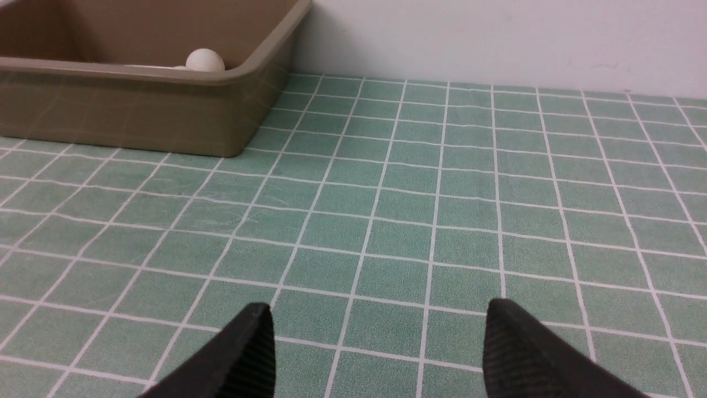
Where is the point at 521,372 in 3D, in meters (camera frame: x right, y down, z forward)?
(0.030, 0.031, 0.096)

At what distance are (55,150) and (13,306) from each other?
0.628ft

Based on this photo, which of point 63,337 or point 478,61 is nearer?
point 63,337

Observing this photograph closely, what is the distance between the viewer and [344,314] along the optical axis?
0.31m

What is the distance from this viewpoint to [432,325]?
305 mm

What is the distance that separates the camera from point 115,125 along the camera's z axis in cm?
43.2

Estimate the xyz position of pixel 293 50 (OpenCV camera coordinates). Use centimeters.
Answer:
(-8.1, -18.0, 57.3)

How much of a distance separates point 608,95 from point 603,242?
0.849ft

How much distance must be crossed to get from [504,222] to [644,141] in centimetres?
19.9

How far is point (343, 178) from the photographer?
426 millimetres

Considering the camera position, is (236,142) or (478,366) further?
(236,142)

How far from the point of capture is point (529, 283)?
0.33 m

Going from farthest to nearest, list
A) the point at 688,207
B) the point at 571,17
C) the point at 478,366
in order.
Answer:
the point at 571,17
the point at 688,207
the point at 478,366

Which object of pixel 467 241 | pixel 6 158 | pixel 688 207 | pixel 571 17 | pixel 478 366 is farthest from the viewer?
pixel 571 17

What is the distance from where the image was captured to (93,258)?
0.35m

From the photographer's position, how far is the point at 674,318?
313 mm

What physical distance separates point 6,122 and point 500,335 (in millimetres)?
502

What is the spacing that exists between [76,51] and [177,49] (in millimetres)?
119

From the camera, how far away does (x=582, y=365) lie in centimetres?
8.6

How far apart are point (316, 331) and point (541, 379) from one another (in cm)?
22.7

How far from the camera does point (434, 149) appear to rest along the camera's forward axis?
465 mm

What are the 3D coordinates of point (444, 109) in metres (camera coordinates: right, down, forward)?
(0.084, -0.104, 0.527)

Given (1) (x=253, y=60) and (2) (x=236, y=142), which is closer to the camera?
(1) (x=253, y=60)
